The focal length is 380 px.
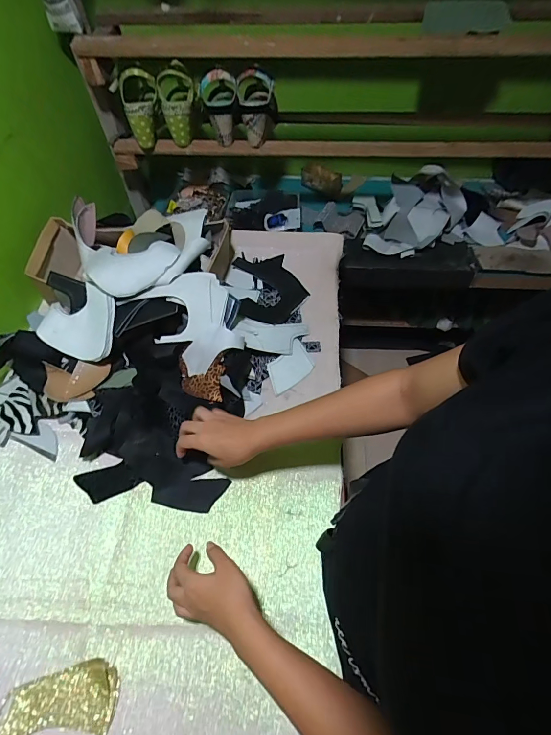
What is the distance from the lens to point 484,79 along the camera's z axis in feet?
3.480

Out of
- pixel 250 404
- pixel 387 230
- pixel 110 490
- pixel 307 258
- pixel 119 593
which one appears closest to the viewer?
pixel 119 593

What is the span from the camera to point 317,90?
1.022m

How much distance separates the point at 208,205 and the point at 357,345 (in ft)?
2.812

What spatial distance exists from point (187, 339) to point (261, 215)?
0.602 meters

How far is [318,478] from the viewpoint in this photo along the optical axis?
593 millimetres

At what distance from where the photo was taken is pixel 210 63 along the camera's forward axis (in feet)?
2.582

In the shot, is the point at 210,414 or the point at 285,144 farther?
the point at 285,144

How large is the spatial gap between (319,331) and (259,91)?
0.652m

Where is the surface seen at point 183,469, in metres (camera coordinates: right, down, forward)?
(-0.144, 0.159, 0.594)

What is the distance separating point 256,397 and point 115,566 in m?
0.325

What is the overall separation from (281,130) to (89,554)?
42.13 inches

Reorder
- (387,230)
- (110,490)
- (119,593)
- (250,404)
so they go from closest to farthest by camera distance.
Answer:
(119,593) < (110,490) < (250,404) < (387,230)

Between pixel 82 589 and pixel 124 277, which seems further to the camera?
pixel 124 277

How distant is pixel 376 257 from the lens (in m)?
1.044

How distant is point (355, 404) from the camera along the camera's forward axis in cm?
45.6

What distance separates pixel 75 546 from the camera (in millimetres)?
547

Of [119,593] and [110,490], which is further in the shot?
[110,490]

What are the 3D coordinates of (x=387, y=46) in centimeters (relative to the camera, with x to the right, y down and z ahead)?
(22.5, -64.3, 76.1)

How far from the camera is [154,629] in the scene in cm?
48.9

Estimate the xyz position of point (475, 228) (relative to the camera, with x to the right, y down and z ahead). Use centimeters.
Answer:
(58.2, -40.4, 110.5)

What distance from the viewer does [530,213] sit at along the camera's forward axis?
3.634 ft

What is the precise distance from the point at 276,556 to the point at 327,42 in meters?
0.935
